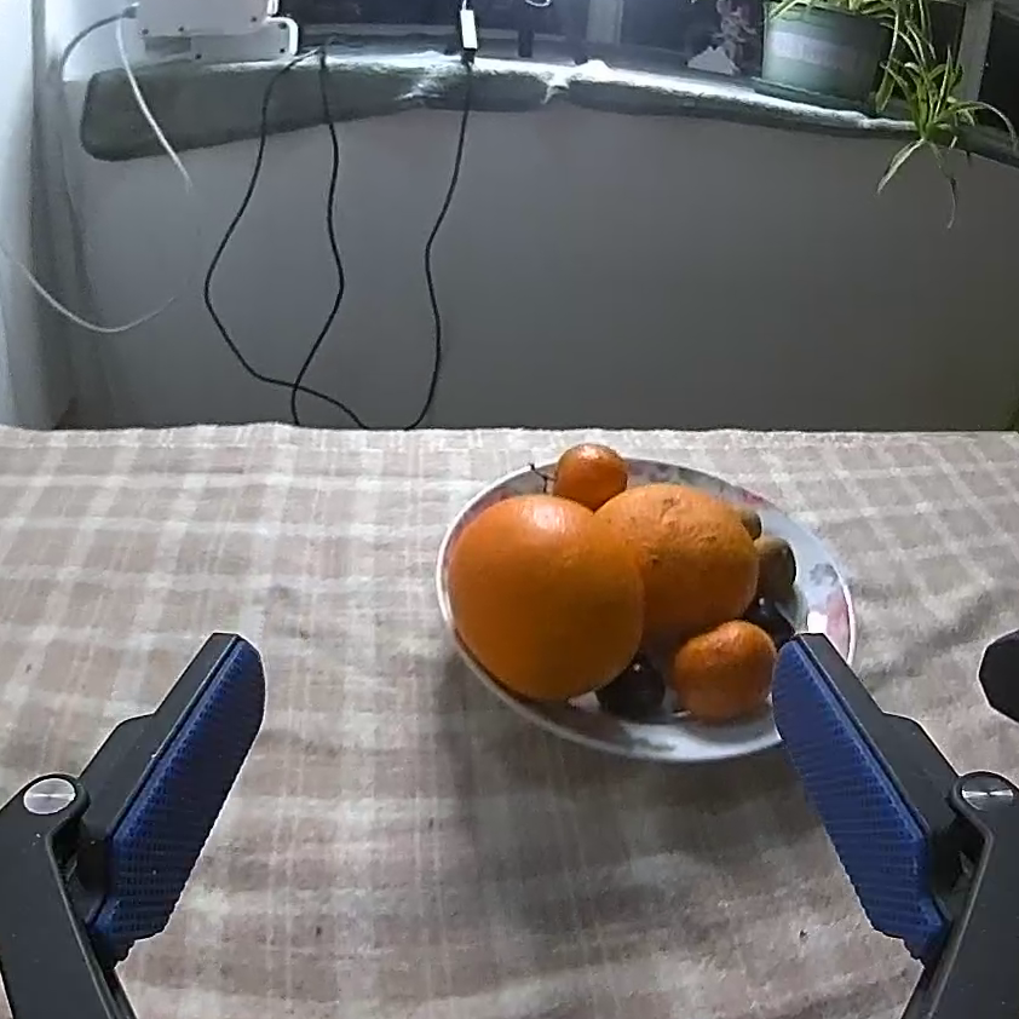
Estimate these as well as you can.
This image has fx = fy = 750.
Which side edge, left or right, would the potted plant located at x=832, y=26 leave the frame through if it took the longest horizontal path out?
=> left
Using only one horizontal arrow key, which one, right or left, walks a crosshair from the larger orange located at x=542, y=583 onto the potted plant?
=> right
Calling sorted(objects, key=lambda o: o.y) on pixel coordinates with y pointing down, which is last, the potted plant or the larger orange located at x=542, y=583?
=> the larger orange
